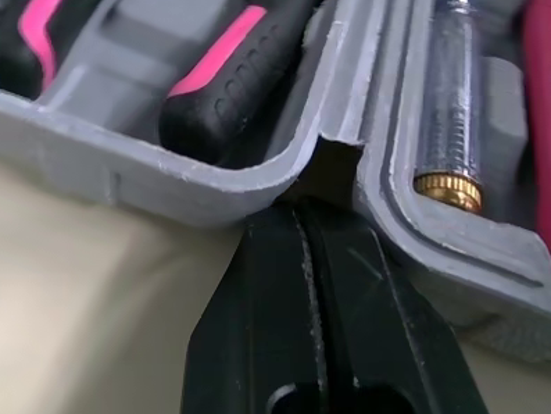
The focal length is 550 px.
[request] I'm trying to figure out if the point at 118,217 or the point at 300,304 is closer to the camera. Which? Return JSON.
[reply] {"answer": "point at 300,304"}
[request] Range to the point at 444,311, in centimeters? Return JSON.
[reply] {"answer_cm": 8.6}
[request] At what distance from the camera does the point at 430,191 appear, in centimeters? Return JSON.
[reply] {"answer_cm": 8.8}
